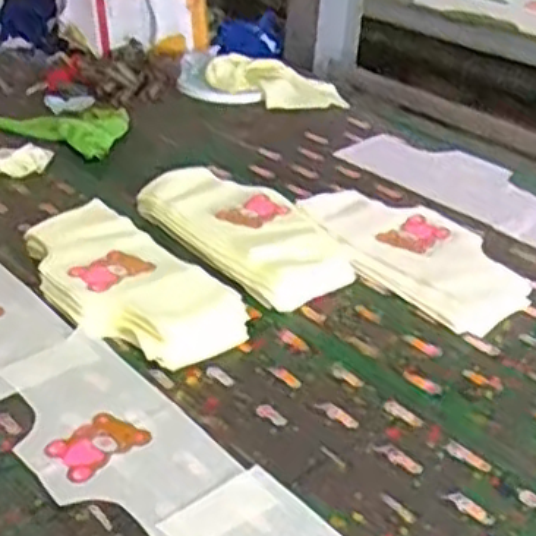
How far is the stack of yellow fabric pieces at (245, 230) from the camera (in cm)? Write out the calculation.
Opposite edges: (166, 172), (330, 293)
True size ≈ 25.7 cm
Size in the image = sqrt((330 - 166)^2 + (293 - 172)^2) = 204 px
Focal length ≈ 890 px
Distance = focal length * true size / size in the image = 890 * 25.7 / 204 = 112.1 cm
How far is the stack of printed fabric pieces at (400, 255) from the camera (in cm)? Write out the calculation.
Opposite edges: (316, 194), (516, 312)
True size ≈ 28.6 cm
Size in the image = sqrt((516 - 316)^2 + (312 - 194)^2) = 232 px
Distance = focal length * true size / size in the image = 890 * 28.6 / 232 = 109.7 cm
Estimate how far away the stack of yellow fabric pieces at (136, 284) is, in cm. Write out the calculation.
Opposite edges: (33, 226), (223, 353)
True size ≈ 26.1 cm
Size in the image = sqrt((223 - 33)^2 + (353 - 226)^2) = 229 px
Distance = focal length * true size / size in the image = 890 * 26.1 / 229 = 101.4 cm
